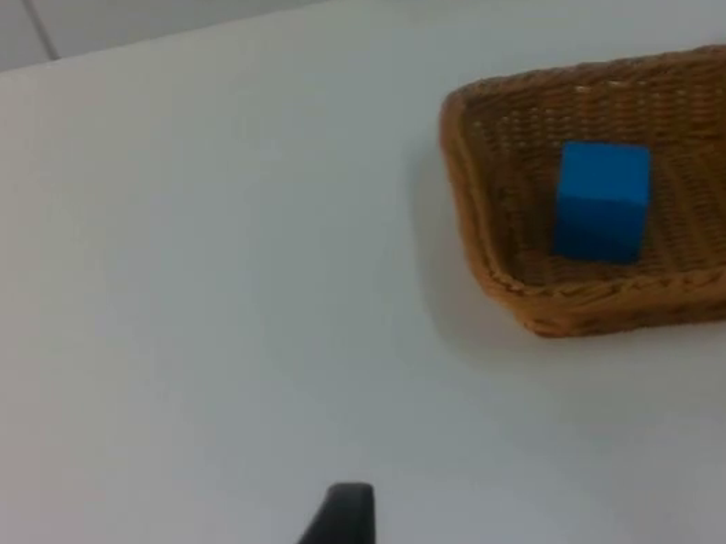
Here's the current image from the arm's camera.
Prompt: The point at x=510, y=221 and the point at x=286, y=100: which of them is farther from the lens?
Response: Between the point at x=286, y=100 and the point at x=510, y=221, the one that lies farther from the camera is the point at x=286, y=100.

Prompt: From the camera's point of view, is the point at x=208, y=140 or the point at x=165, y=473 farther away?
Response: Ranking the point at x=165, y=473 and the point at x=208, y=140 by depth, the farther comes out as the point at x=208, y=140.

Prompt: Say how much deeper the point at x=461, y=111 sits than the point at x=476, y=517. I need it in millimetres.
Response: The depth offset of the point at x=461, y=111 relative to the point at x=476, y=517 is 117 mm.

